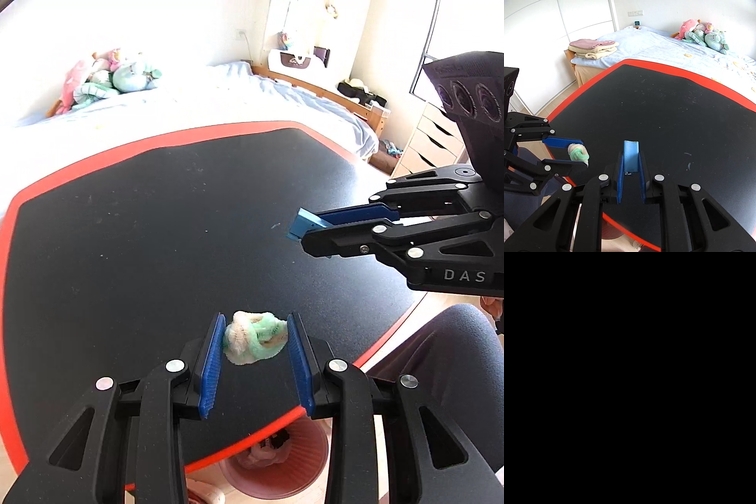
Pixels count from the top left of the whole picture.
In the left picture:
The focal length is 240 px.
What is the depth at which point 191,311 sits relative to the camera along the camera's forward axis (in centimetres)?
21.0

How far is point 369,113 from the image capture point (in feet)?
2.60

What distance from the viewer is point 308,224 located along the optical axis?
136mm

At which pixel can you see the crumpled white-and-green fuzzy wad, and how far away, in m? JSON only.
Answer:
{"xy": [255, 337], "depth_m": 0.105}

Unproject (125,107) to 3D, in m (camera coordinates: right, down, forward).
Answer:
(-0.525, -0.605, 0.755)

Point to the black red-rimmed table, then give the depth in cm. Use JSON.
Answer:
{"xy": [160, 217], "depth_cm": 28.1}

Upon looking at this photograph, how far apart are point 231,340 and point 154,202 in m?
0.25

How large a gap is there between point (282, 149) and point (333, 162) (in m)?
0.10

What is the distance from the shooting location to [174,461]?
3.8 centimetres

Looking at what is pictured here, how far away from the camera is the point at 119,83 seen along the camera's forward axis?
2.771 ft

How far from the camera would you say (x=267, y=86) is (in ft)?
3.54

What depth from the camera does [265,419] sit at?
0.15 metres

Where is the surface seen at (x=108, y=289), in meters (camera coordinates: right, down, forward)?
(-0.147, 0.037, 0.210)

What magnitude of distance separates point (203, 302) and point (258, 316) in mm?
113

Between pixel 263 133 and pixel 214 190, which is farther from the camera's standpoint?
pixel 263 133

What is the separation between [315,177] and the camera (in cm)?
38.3

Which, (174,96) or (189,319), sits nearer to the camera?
(189,319)

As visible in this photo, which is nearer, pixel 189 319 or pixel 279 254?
pixel 189 319

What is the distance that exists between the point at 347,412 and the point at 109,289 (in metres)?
0.23

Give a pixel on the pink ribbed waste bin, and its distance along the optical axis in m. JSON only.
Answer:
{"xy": [288, 465], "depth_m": 0.386}
